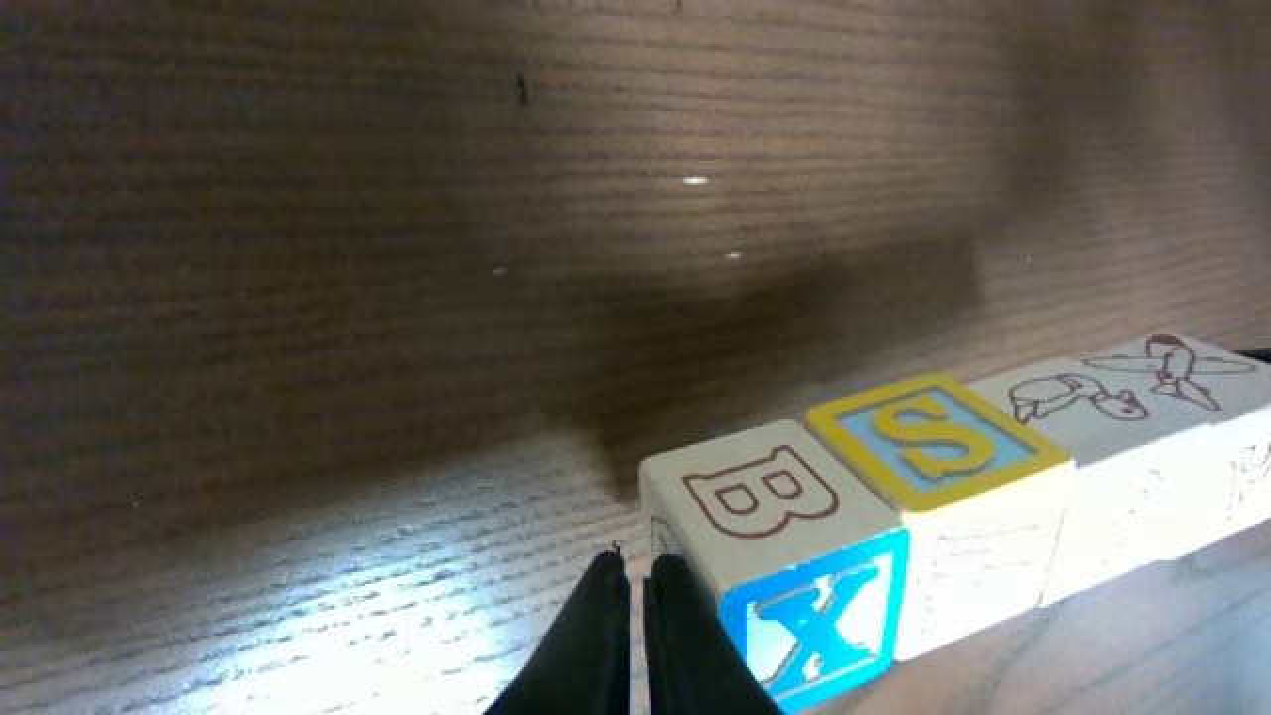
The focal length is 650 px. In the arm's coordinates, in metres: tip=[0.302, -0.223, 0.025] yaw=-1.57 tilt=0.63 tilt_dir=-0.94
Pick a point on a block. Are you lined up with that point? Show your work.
Block: at (791, 543)
Where the gripper would land if lowered vertically: (547, 518)
Offset right in the image ≈ 0.014 m
Offset up in the image ≈ 0.010 m, after correcting for the viewing angle (in raw pixels, the point is below the landing spot)
Image right, in the arm's axes = (cos(yaw), sin(yaw)) = (cos(-1.57), sin(-1.57)) = (0.001, -1.000)
Image up, in the arm's axes = (-sin(yaw), cos(yaw)) = (1.000, 0.001)
Move = offset right * image right + offset up * image up = 0.014 * (0.001, -1.000) + 0.010 * (1.000, 0.001) = (0.010, -0.014) m
New position = tip + move = (0.302, -0.223) + (0.010, -0.014) = (0.312, -0.237) m
Distance to move = sqrt(0.010^2 + (-0.014)^2) = 0.017 m
Lined up (within 0.02 m)? 0.017 < 0.02, so yes
